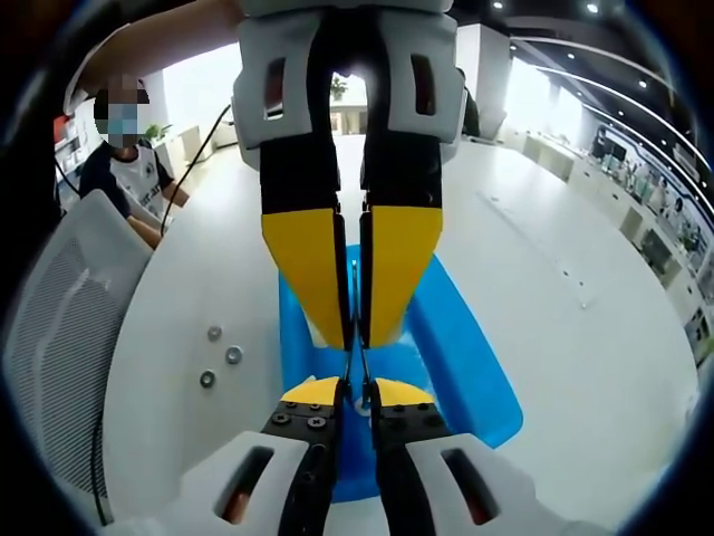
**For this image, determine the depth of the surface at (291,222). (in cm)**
6cm

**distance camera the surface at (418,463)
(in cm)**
5cm

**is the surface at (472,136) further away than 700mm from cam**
yes

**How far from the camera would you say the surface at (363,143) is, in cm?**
60cm

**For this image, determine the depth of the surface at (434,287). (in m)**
0.18m

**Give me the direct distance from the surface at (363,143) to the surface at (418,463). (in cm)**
70cm

